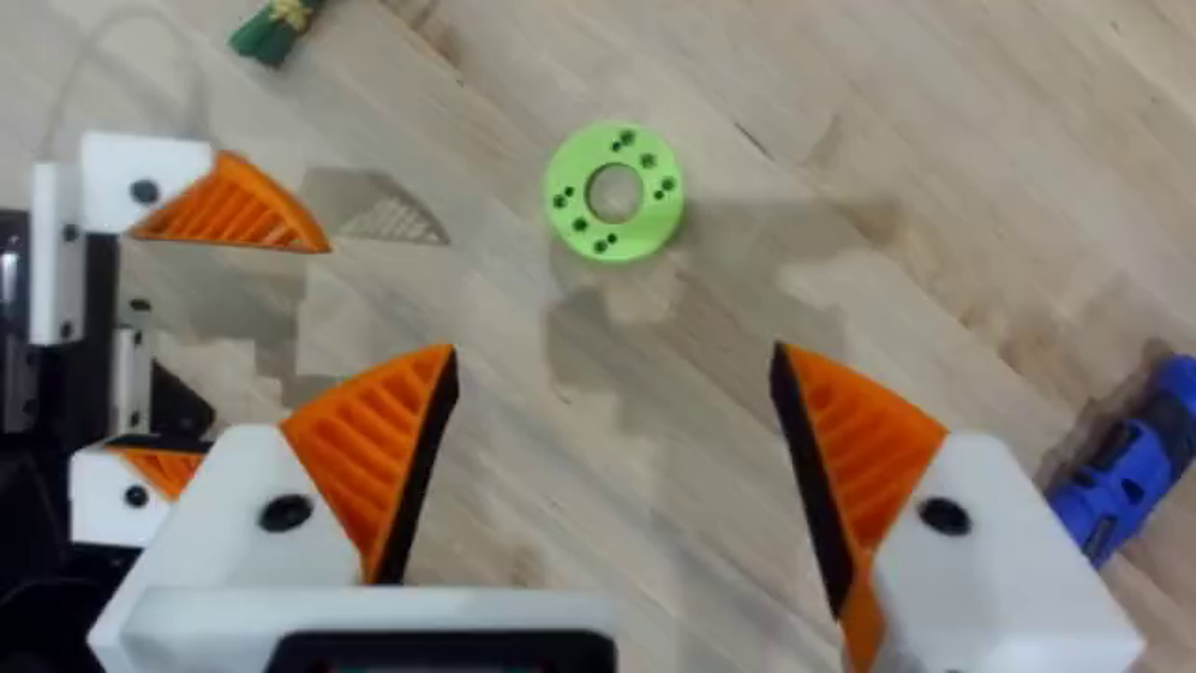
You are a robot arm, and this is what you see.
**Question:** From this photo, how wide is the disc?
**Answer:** About 86 millimeters, judging by the image.

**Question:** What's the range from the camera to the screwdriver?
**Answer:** Somewhere near 423 millimeters.

